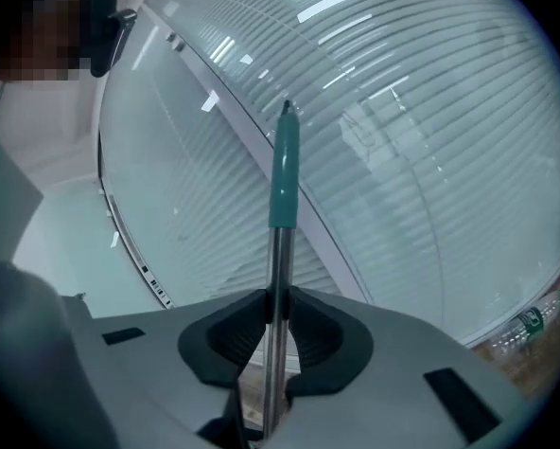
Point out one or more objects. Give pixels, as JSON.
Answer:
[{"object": "teal handle grip", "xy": [284, 176]}]

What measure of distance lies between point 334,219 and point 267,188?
0.118 meters

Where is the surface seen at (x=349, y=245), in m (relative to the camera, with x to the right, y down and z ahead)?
(0.114, 0.035, 0.220)

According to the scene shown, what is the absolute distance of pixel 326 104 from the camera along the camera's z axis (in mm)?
154

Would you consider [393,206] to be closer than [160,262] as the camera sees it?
Yes

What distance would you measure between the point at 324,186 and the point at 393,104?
15.1 centimetres

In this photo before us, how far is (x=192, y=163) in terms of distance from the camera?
10.65 inches

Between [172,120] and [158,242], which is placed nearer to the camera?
[172,120]

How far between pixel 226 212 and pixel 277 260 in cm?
21.7

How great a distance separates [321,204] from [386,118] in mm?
152

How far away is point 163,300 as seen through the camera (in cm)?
134.9

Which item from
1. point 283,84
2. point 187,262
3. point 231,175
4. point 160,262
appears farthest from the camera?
point 160,262

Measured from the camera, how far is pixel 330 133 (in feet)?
0.553

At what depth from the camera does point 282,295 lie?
10.2 centimetres

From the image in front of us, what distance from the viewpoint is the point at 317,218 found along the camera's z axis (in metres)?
0.213

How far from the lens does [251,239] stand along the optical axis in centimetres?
28.5

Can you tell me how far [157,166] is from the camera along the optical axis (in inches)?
12.88

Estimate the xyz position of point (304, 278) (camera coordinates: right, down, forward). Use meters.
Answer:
(0.048, 0.108, 0.278)
